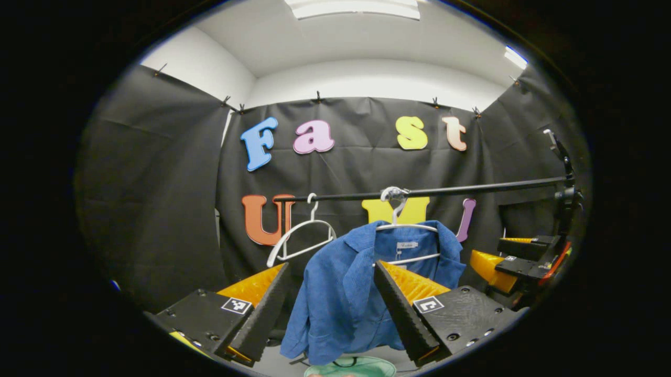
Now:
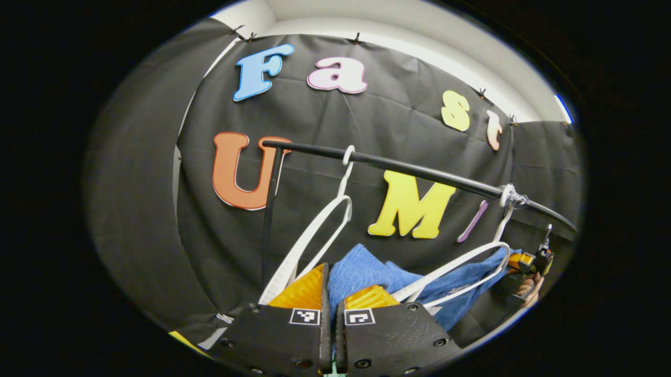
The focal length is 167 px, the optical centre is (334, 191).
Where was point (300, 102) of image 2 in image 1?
[293, 166]
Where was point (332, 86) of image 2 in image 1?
[311, 149]
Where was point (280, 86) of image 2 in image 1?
[277, 155]
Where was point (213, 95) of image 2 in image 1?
[232, 166]
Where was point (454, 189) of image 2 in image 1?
[427, 199]
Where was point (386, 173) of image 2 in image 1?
[363, 202]
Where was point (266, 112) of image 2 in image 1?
[272, 177]
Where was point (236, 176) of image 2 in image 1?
[261, 224]
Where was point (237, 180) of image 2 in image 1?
[263, 227]
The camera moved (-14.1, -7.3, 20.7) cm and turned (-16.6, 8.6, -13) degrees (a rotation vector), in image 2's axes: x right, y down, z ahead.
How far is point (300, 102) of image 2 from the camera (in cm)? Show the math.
Match in image 1: (293, 166)
Lens distortion: too large to triangulate
Depth ~ 47.6 cm
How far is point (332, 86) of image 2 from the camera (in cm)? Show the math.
Match in image 1: (311, 149)
Lens distortion: too large to triangulate
Depth ~ 46.8 cm
